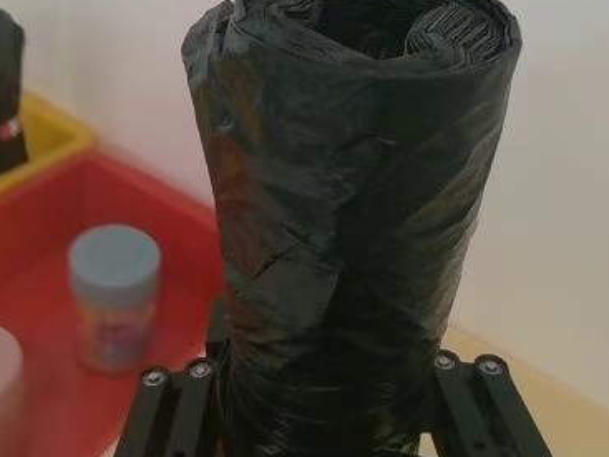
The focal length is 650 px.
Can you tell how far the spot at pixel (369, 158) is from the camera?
Its depth is about 8.5 centimeters.
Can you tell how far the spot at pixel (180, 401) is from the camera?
Its depth is about 14.2 centimeters.
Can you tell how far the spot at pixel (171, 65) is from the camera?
Its depth is about 41.3 centimeters.
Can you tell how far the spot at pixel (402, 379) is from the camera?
Its depth is about 12.3 centimeters.
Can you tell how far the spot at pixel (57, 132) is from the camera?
Its depth is about 46.4 centimeters.
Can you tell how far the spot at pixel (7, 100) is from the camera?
Its depth is about 39.9 centimeters.
